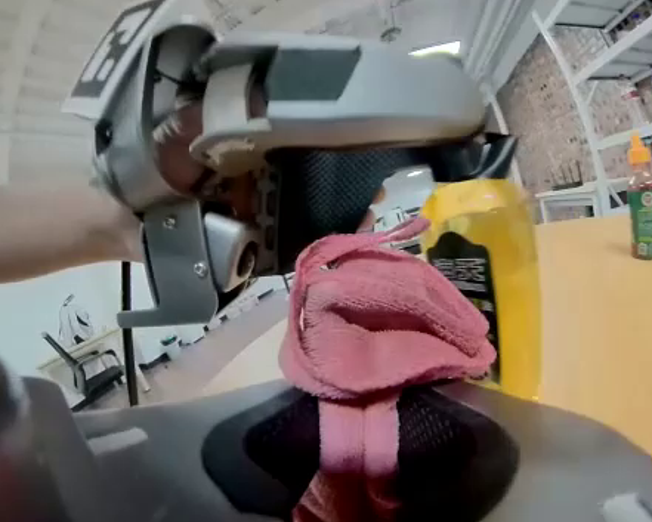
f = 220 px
[request] If you stretched a string from the point at <555, 187> straight to the point at <562, 253>, how long would it be? (Unit: meters)
[reply] approx. 1.99 m
[request] What's the camera's distance to the point at <547, 123>? (Unit: meters)
[reply] approx. 1.48 m
[request] Report the point-to-point distance between the point at <534, 104> and the point at <260, 352>. (Unit: meters)
[reply] approx. 3.38 m
[request] So how far away from us is the point at <534, 104> in this picture? (Unit: meters)
[reply] approx. 1.57 m
[request] Distance, the point at <547, 123> to the point at <163, 333>? (Unit: meters)
[reply] approx. 5.85 m
[request] What depth would a depth sensor at the camera report for the point at <562, 253>? (Unit: meters)
[reply] approx. 0.27 m
